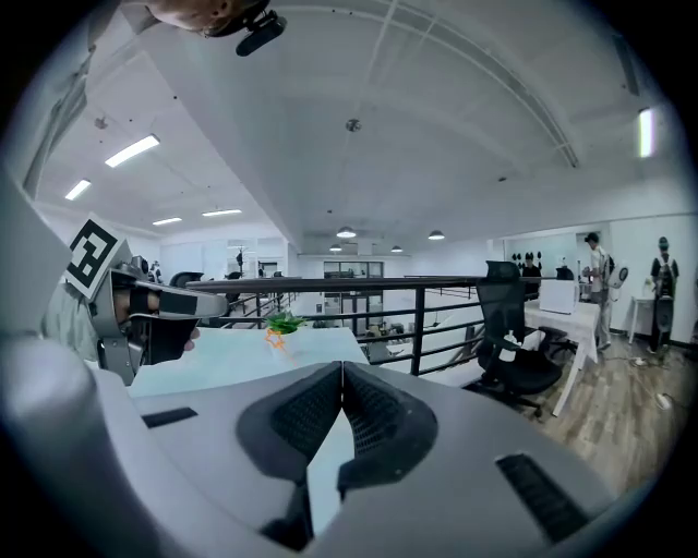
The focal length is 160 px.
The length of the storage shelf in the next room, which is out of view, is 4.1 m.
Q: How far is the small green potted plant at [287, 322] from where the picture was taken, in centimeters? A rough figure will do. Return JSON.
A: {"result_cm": 53}
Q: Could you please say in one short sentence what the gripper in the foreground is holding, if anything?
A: The gripper in the foreground is not holding anything.
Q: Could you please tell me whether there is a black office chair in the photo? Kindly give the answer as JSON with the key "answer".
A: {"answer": "yes"}
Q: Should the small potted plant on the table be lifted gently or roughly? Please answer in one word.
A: Gently
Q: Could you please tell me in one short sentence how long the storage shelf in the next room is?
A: The storage shelf in the next room is 4.1 m long.
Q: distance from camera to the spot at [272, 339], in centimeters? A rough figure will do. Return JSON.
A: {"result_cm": 50}
